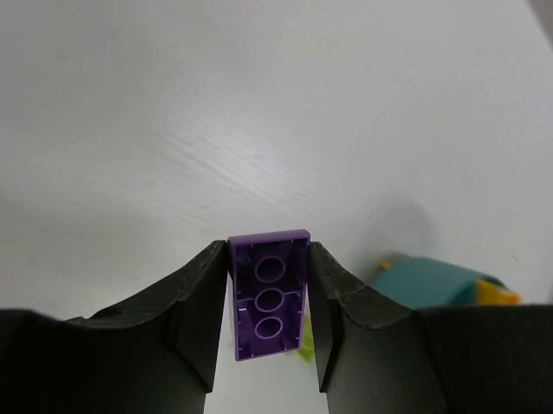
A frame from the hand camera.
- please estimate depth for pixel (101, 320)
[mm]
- 65 mm
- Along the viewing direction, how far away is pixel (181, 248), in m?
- 0.255 m
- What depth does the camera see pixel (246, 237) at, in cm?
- 13.1 cm
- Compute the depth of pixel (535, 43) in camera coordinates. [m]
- 0.425 m
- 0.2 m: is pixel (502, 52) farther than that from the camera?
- Yes
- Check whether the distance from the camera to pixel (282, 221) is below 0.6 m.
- Yes
